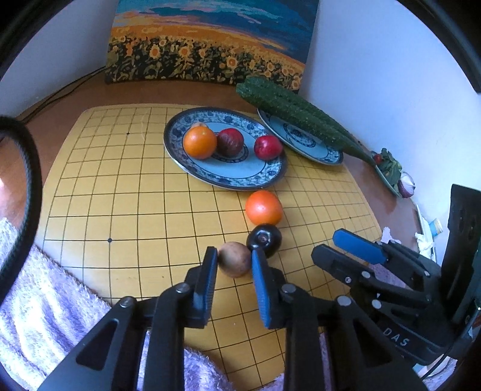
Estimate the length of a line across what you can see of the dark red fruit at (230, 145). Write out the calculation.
True size ≈ 3.3 cm
Edge pixels: (230, 127), (230, 158)
Apparent size = 158 - 127 = 31 px
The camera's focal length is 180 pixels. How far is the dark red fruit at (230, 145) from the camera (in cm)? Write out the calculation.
Depth = focal length · true size / apparent size = 180 · 3.3 / 31 = 19.2 cm
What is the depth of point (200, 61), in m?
0.295
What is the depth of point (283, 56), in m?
0.340
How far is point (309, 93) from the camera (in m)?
0.469
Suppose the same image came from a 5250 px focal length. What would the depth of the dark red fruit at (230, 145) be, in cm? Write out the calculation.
Depth = focal length · true size / apparent size = 5250 · 3.3 / 31 = 558.9 cm
